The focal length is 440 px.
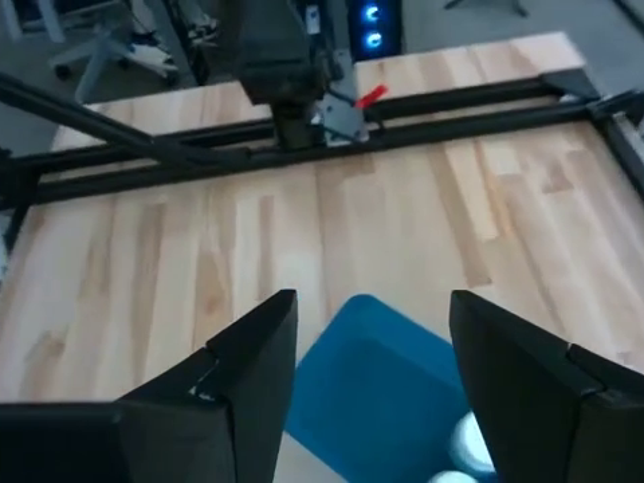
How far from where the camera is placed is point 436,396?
1.248ft

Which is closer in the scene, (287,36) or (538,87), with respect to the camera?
(287,36)

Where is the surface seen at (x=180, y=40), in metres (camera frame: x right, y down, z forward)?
(-0.478, -0.680, 1.495)

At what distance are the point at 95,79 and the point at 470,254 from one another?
2.03m

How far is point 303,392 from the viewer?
37.1 cm

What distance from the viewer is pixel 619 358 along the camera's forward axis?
375 mm

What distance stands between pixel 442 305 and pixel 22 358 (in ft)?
1.41

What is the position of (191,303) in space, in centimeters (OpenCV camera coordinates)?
(-13.7, 6.6, 46.8)

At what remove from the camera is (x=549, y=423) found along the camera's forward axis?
0.216 feet

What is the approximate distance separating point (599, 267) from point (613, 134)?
0.609 ft

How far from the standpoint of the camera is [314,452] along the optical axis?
36.4 cm

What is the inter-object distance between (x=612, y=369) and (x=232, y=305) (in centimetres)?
42.0

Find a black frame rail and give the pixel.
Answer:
(317, 154)

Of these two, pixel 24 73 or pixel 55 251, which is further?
pixel 24 73

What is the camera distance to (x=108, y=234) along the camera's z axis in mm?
538

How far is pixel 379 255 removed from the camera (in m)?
0.47

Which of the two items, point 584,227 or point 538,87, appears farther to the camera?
point 538,87

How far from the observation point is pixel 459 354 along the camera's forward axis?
0.10 metres
